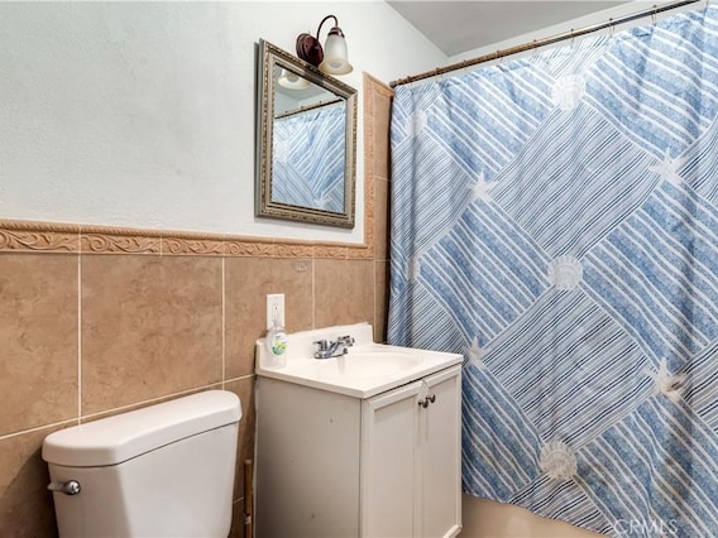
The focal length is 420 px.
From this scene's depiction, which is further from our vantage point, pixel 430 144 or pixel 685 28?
pixel 430 144

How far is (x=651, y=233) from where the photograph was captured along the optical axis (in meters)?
1.36

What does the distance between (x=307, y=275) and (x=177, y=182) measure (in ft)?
1.88

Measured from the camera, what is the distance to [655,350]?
1.35 metres

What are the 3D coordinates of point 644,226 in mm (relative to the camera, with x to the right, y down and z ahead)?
(956, -142, 1378)

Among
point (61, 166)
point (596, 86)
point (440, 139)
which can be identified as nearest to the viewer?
point (61, 166)

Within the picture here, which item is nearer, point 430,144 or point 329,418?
point 329,418

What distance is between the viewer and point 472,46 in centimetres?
242

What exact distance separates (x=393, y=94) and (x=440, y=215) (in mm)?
673

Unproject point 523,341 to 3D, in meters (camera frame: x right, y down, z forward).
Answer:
(0.64, 0.28, 1.61)

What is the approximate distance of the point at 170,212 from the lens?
46.8 inches

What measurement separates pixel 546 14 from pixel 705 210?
4.60 feet

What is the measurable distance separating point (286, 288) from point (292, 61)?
0.81m

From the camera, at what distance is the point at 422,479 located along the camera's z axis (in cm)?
141

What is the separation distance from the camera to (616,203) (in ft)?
4.70

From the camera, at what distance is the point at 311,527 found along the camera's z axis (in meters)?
1.26

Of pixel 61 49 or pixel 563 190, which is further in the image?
pixel 563 190

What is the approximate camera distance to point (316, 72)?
1.61 metres

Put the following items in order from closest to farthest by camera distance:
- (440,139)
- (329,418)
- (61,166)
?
(61,166) < (329,418) < (440,139)

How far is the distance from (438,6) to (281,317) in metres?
1.70

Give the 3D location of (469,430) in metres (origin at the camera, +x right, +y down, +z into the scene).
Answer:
(0.46, 0.67, 1.73)

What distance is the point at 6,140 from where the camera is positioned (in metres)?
0.91

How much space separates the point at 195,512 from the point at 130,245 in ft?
2.22
